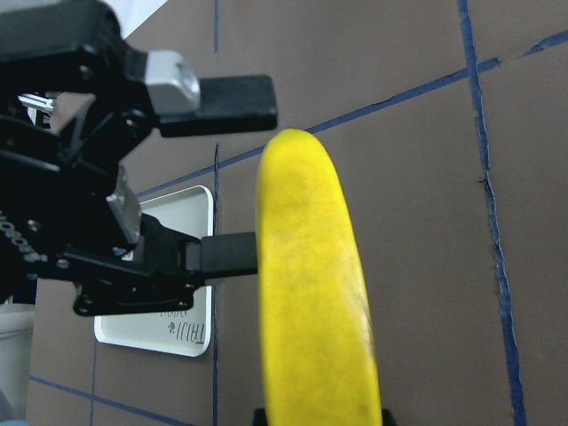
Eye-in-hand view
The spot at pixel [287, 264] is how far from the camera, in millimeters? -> It's 138 millimeters away.
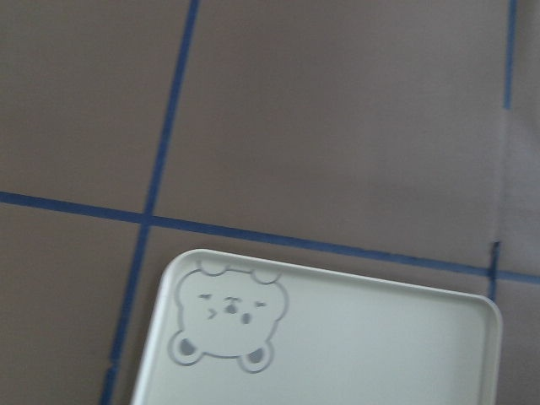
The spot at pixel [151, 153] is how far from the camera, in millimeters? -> It's 396 millimeters away.
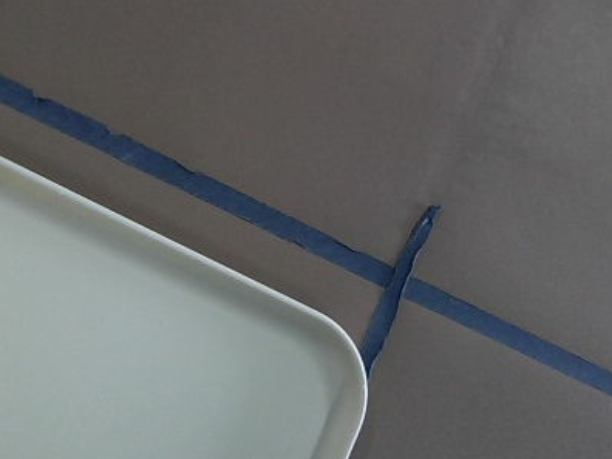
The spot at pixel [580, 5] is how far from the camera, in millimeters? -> It's 350 millimeters away.
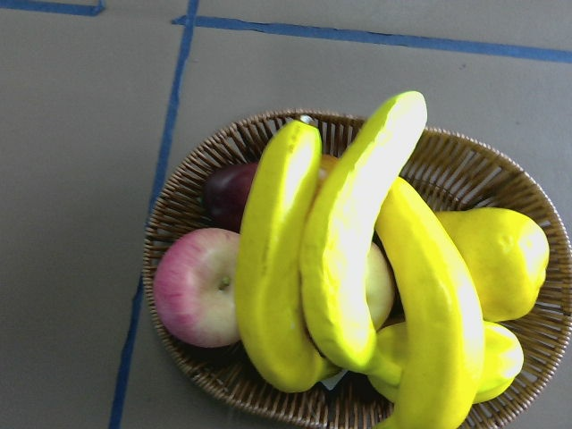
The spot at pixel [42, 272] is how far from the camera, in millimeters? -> It's 379 millimeters away.
